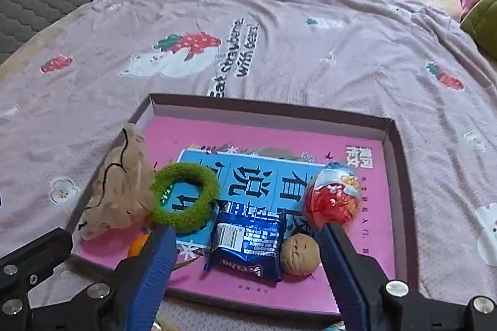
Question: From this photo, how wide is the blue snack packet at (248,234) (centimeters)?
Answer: Around 5.5 cm across.

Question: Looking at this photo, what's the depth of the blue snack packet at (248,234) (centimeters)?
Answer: About 23.8 cm from the camera.

